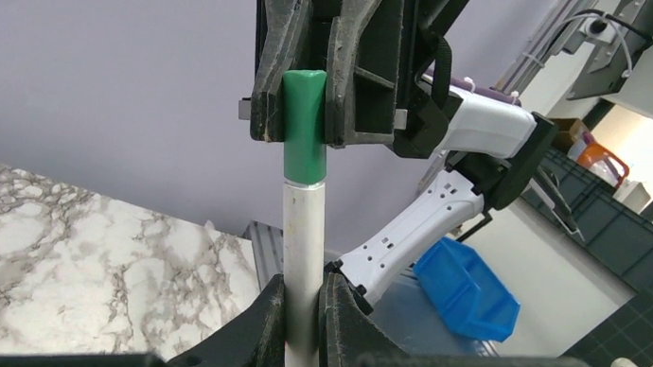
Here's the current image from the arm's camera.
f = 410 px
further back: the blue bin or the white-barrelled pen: the blue bin
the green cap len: 3 centimetres
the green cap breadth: 1 centimetre
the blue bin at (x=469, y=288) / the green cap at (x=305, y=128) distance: 81 centimetres
